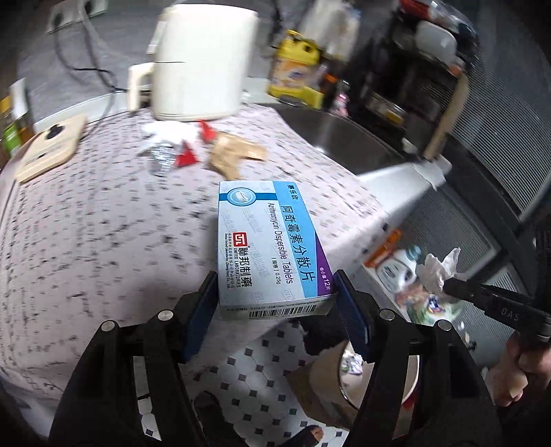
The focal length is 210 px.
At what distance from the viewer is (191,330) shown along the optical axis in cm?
7.1

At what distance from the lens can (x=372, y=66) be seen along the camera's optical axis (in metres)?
0.573

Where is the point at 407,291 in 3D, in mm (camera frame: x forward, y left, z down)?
(785, -600, 325)

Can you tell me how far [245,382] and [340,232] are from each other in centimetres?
94.8

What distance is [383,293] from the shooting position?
87.7 cm

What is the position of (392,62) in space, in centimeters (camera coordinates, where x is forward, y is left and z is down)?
(56.3, -46.4, -62.2)

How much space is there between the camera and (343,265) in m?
0.377

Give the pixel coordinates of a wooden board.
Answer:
[52,147]

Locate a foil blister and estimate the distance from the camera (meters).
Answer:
(160, 157), 0.247 meters

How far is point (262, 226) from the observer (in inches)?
5.25

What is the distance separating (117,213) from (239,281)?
19.9 centimetres

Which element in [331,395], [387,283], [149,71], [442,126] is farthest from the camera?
[387,283]

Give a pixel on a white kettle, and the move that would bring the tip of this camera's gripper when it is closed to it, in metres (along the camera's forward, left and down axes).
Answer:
[203,61], offset (0.154, 0.128, -0.319)

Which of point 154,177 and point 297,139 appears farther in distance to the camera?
point 297,139

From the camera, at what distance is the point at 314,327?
1007mm

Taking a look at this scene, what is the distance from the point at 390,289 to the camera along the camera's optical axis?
854mm

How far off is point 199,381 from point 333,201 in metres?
1.001

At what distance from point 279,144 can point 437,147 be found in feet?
1.573

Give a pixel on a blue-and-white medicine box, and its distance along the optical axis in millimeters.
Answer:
(269, 240), 126 millimeters

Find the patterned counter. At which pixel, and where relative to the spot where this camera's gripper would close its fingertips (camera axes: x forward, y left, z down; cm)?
[103, 223], offset (5.8, 20.1, -3.1)

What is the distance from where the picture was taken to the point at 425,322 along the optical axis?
0.679m

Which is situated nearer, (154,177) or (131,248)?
(131,248)
